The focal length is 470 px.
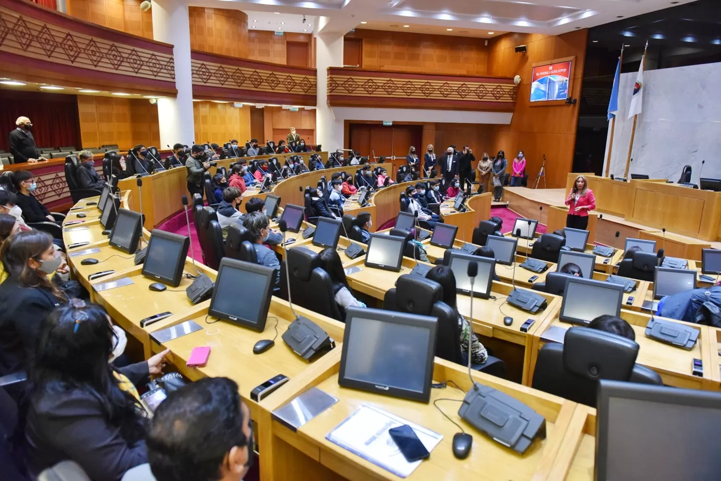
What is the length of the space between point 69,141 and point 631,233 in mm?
15079

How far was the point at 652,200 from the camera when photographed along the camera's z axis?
9.61 m

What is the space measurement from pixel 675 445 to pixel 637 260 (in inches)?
177

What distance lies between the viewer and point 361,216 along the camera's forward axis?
613 centimetres

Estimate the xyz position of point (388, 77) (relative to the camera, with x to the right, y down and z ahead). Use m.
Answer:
(1.00, -5.78, 16.53)

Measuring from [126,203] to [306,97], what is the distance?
39.3 ft

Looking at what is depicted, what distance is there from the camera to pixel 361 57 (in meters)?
19.4

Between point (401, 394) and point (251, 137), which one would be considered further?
point (251, 137)

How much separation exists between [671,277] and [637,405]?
3.61m

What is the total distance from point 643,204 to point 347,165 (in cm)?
773

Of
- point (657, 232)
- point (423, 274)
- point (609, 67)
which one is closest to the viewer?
point (423, 274)

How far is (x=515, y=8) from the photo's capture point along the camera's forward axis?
1393 cm

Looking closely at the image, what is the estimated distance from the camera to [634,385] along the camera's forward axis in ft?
4.87

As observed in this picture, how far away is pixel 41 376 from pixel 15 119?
1318 centimetres

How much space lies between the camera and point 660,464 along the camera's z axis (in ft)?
4.72

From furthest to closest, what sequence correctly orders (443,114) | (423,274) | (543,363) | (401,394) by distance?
(443,114), (423,274), (543,363), (401,394)

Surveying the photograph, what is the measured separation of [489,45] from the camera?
2005cm

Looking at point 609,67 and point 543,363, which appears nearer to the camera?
point 543,363

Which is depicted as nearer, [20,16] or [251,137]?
[20,16]

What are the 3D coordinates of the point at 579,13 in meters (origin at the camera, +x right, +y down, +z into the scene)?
(6.47, -6.70, 13.73)

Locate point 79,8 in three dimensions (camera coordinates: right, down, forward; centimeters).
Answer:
(-873, -722, 1446)

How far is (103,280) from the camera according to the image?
3.42 meters

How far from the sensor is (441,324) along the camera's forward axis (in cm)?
258
